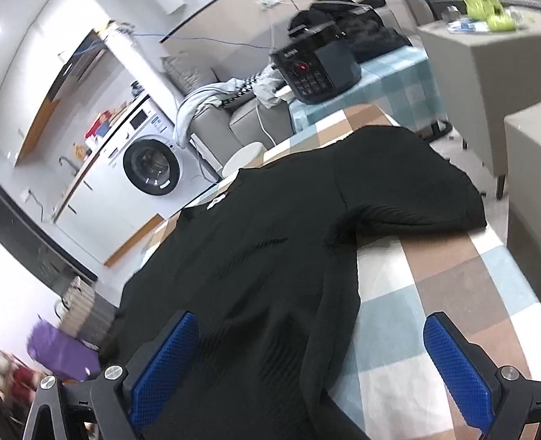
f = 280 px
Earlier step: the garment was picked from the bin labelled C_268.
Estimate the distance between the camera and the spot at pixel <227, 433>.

The depth of the spot at pixel <227, 433> is 20.9 centimeters.

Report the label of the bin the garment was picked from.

The garment was picked from the bin labelled C_268.

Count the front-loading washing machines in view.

One

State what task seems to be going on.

Handling or folding a black garment

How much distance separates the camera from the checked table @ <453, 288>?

In this image, the depth of the checked table @ <453, 288> is roughly 19.5 centimeters.

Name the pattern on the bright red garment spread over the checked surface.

The garment spread there is black rather than bright red, and it looks plain with no clear pattern.

